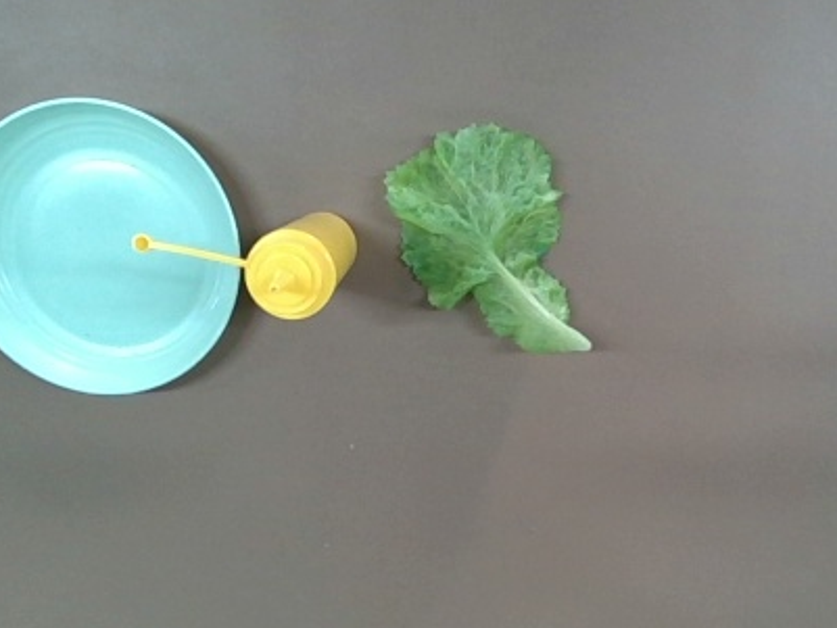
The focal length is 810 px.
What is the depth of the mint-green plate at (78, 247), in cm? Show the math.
True size ≈ 20.0 cm
Opposite edges: (92, 99), (92, 393)
Apparent size = 393 − 99 = 294 px
Distance from the camera = focal length × true size ÷ apparent size = 810 × 20.0 ÷ 294 = 55.1 cm
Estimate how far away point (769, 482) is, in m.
0.601
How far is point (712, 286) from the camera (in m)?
0.566
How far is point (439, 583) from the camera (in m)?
0.624
